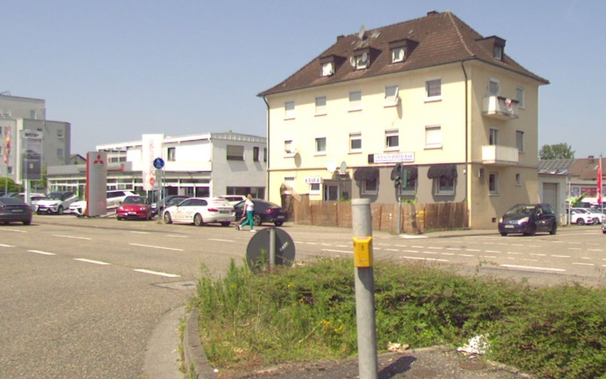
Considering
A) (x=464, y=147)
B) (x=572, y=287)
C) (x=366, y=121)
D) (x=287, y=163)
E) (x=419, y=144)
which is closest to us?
(x=572, y=287)

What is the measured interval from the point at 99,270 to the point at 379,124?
27704 mm

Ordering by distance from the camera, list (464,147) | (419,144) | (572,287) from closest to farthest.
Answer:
(572,287), (464,147), (419,144)

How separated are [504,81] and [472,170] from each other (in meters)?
6.87

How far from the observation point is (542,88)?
1515 inches

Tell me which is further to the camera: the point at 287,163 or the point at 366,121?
the point at 287,163

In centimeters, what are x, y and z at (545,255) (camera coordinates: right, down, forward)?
(766, 202, 1752)

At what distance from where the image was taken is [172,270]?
12.1m

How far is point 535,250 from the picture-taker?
65.0 feet

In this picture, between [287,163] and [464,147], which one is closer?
[464,147]

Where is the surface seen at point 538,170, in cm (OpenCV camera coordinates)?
(1630, -127, 3830)

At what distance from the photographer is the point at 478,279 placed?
1127 cm

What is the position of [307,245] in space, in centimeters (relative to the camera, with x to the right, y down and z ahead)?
(18, 200, 2129)

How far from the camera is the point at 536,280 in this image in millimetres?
11127

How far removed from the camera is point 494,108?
32.7m

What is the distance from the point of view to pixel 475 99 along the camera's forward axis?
3276cm

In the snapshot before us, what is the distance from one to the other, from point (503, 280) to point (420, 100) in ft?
82.9

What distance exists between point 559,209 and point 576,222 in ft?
8.19

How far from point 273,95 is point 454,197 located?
691 inches

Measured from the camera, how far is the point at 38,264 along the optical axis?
13.0 metres

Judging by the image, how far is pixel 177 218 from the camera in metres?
30.9

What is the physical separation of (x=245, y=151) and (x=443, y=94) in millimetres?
24439

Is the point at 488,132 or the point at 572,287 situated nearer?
the point at 572,287
